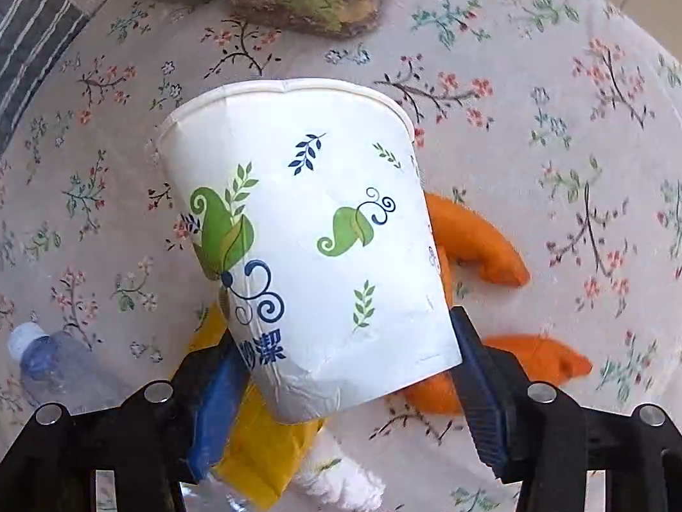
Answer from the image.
The white leaf-print paper cup and the floral tablecloth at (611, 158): which of them is farther from the lens? Tell me briefly.
The floral tablecloth is more distant.
Does the white leaf-print paper cup measure wider than 40 millimetres across?
yep
how far is it the floral tablecloth to the white leaf-print paper cup at (306, 242)
Tell me briefly.
Straight line: 174 millimetres.
